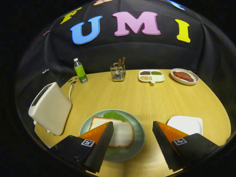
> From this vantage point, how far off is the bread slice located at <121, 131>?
Around 0.192 m.
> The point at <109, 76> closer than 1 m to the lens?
Yes.
